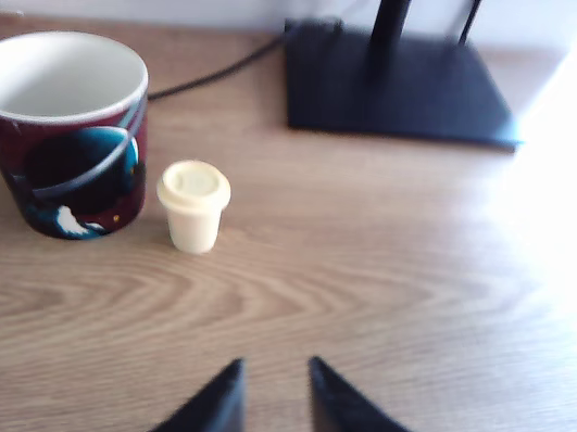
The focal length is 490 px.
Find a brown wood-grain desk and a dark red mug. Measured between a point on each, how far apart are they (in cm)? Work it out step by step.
Brown wood-grain desk: at (361, 282), depth ≈ 27.2 cm
Dark red mug: at (57, 130), depth ≈ 21.2 cm
Difference in the image plane ≈ 15.9 cm
Depth difference = 27.2 - 21.2 = 6.0 cm
Total distance = sqrt(difference in the image plane^2 + depth difference^2) = sqrt(15.9^2 + 6.0^2) = 17.0 cm
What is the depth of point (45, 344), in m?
0.228
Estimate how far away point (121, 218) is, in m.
0.275
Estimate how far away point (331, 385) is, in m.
0.111
